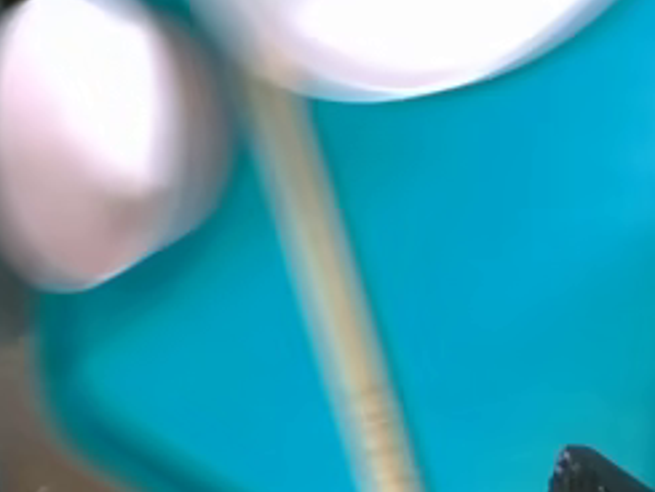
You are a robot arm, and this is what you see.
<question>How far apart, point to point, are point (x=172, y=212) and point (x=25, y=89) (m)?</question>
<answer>0.096 metres</answer>
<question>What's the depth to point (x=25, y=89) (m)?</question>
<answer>0.362 metres</answer>
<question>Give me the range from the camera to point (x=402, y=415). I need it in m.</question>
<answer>0.320 metres</answer>
